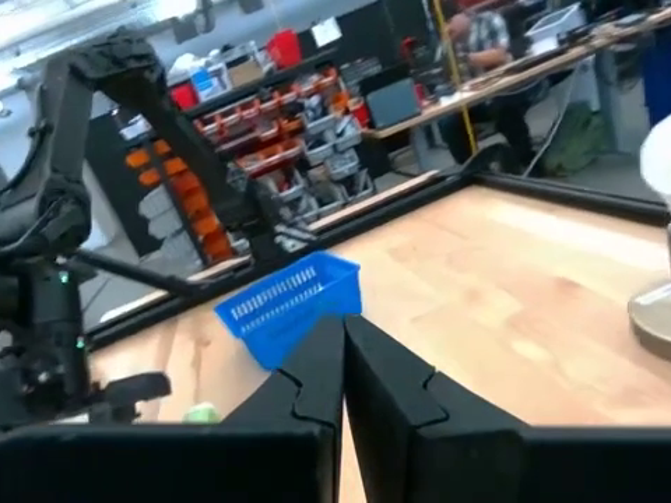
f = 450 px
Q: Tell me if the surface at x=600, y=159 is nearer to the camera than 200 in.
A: Yes.
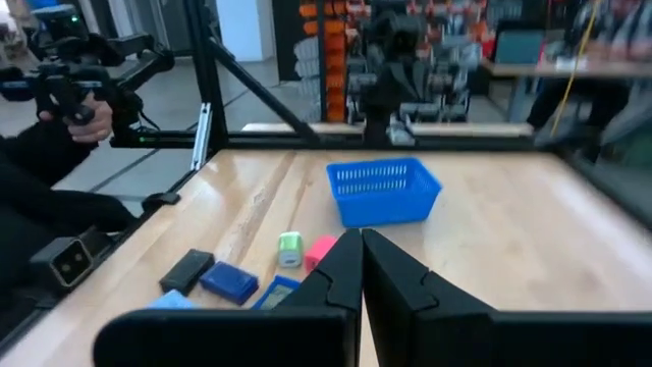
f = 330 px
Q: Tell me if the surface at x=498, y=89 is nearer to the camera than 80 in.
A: No.
